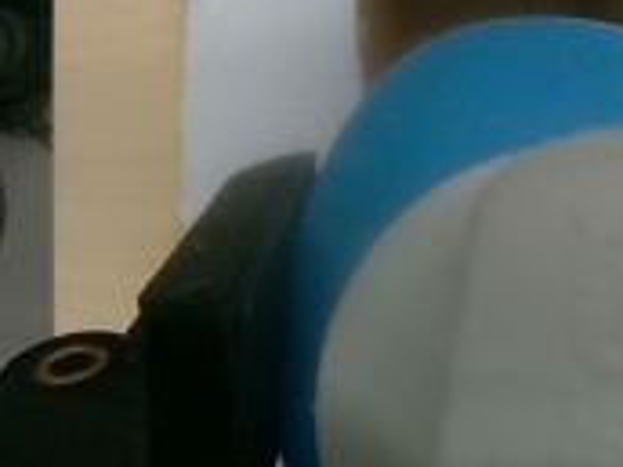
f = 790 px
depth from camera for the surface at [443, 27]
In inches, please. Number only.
16.6
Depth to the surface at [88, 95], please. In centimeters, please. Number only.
49.1
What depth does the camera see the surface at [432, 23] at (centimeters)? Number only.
42.2
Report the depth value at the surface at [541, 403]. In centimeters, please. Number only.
5.5
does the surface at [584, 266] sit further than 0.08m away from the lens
No.
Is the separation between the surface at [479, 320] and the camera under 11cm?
Yes.
